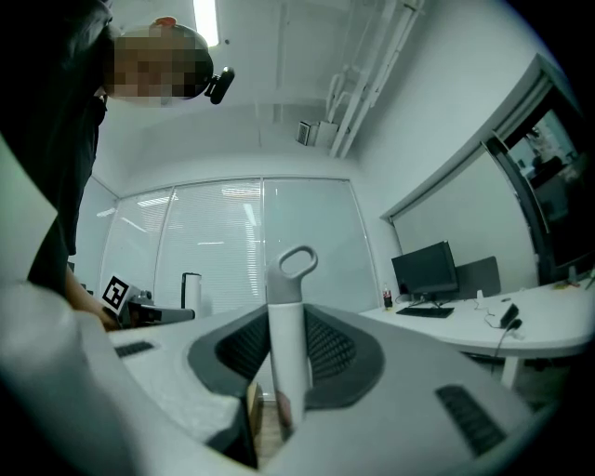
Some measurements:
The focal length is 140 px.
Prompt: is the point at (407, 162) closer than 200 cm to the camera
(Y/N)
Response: Y

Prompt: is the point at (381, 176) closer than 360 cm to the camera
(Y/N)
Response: Y

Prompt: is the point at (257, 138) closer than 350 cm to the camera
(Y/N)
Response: Y

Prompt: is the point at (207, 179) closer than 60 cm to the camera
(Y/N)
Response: N

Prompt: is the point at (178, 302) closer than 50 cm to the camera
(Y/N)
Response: N

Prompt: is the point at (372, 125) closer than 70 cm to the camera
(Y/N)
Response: N

